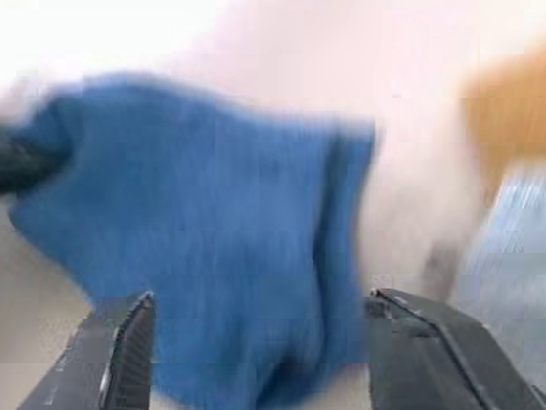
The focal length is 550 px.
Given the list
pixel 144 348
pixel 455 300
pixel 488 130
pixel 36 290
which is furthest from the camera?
pixel 36 290

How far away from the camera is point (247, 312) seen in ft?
0.479

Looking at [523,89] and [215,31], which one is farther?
[215,31]

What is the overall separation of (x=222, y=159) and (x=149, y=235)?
34 mm

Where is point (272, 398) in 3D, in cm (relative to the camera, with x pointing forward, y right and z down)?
(13.6, 0.0, 4.9)

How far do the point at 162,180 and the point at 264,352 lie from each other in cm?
7.4

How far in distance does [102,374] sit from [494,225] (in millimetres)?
102

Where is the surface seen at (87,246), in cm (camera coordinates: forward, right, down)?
(18.4, -6.5, 1.4)

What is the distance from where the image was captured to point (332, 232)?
15.4cm

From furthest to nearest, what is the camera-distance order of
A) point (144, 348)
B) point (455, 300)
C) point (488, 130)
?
1. point (488, 130)
2. point (455, 300)
3. point (144, 348)

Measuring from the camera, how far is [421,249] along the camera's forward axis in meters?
0.148

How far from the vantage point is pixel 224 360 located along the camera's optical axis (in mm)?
142

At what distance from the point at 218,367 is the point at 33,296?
9.5 cm

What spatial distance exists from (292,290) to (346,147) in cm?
4.8

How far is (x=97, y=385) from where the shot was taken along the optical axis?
64mm

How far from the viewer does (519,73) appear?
0.165 meters

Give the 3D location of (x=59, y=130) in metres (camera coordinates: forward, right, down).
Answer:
(0.201, -0.081, -0.028)

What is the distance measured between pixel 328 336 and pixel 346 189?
0.044 m

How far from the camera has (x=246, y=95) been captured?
214mm

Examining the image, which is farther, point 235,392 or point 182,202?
point 182,202

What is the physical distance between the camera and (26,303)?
197mm

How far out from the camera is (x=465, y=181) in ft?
0.508

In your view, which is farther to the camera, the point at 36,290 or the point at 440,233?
the point at 36,290
